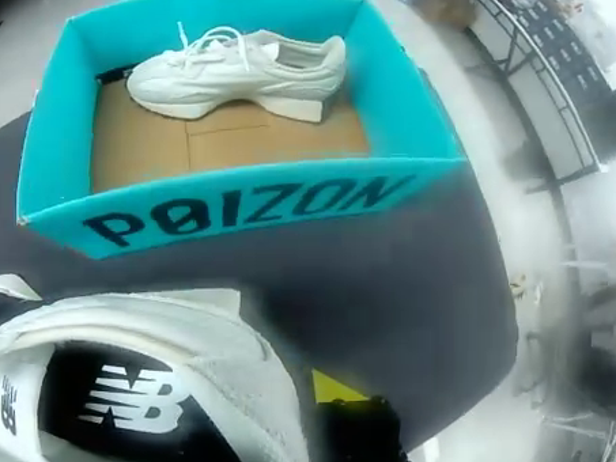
- what is distance of pixel (275, 139) to the camera
Answer in inches.
= 14.8
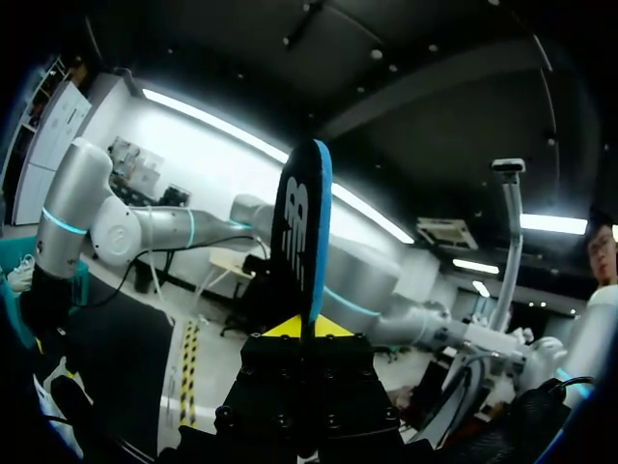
- what is distance of pixel (229, 114) to the camera
Answer in inches.
= 96.5
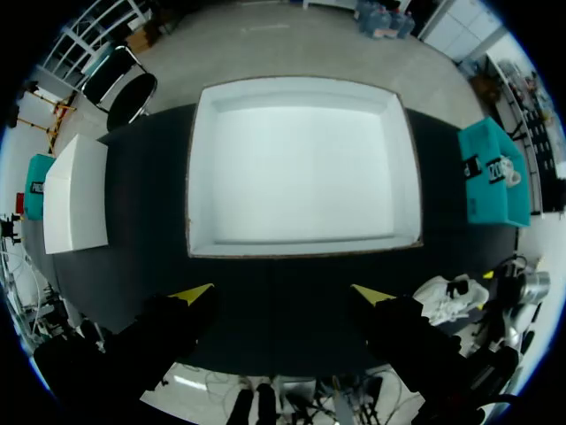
- what is distance of pixel (379, 282) to the camera
Answer in inches.
= 13.7
